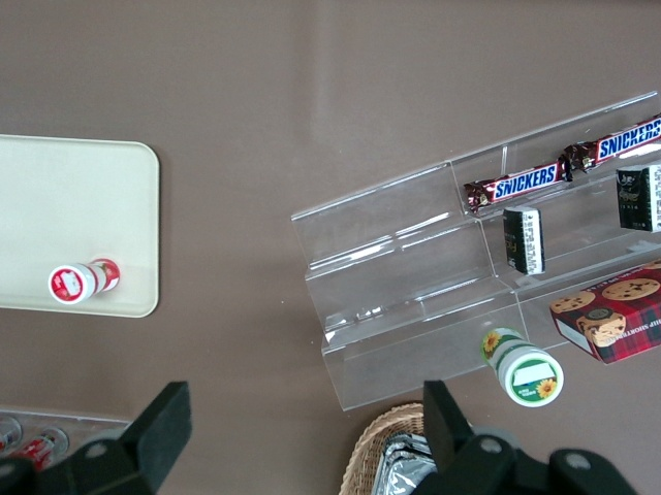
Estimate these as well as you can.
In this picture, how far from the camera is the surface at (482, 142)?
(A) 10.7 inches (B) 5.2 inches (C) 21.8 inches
(C) 21.8 inches
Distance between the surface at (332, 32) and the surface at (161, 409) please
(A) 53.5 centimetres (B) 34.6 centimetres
(A) 53.5 centimetres
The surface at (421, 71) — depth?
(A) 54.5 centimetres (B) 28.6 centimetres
(A) 54.5 centimetres
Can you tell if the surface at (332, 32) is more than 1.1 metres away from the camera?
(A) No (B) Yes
(A) No
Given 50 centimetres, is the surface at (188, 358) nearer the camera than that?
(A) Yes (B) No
(B) No
